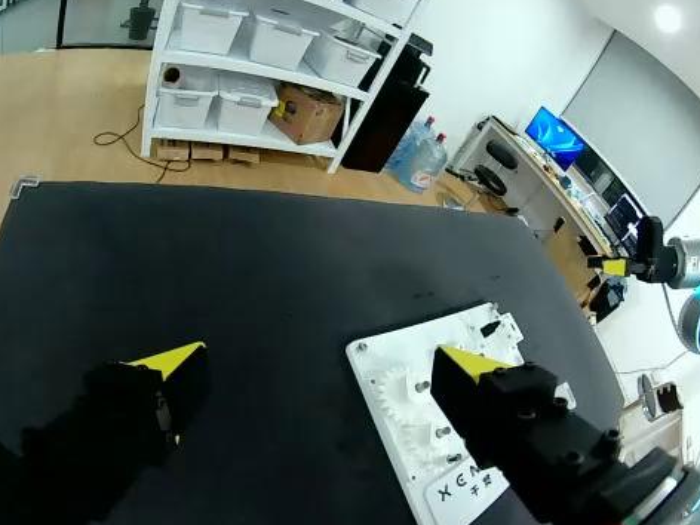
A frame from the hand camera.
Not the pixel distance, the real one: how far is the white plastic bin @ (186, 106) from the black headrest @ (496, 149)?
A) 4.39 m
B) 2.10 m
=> B
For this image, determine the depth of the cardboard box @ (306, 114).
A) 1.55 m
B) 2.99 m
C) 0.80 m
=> A
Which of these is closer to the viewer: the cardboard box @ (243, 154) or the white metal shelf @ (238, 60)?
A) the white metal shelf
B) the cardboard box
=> A
